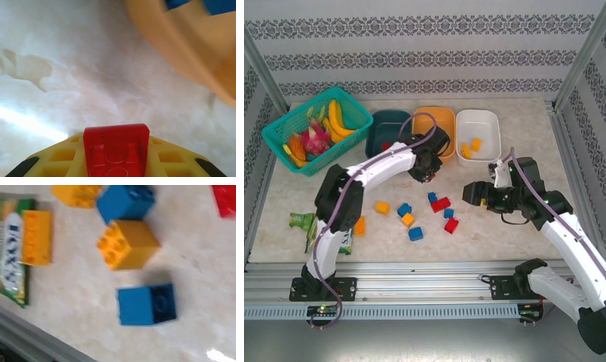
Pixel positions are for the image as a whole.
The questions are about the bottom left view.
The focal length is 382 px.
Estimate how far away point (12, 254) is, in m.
0.479
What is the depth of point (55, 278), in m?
0.449
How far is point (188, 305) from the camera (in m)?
0.314
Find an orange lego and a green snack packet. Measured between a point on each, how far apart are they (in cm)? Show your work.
Orange lego: pixel (36, 235), depth ≈ 44.2 cm
Green snack packet: pixel (1, 244), depth ≈ 49.4 cm
Offset in the image plane ≈ 6.0 cm
Depth offset = 49.4 - 44.2 = 5.2 cm
Straight-line distance = sqrt(offset in the image plane^2 + depth offset^2) = sqrt(6.0^2 + 5.2^2) = 7.9 cm
